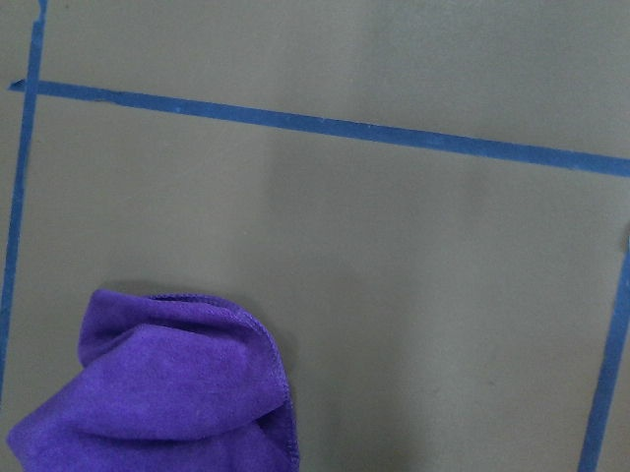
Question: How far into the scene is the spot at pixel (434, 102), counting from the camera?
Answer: 273 mm

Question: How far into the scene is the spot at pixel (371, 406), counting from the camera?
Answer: 291 mm

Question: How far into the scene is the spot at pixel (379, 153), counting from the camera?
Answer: 281 mm

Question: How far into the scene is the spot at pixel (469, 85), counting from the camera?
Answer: 269 mm

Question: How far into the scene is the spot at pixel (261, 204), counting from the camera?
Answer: 296 mm

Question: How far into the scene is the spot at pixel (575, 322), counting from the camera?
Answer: 266 mm

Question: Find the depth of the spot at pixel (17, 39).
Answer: 321 mm

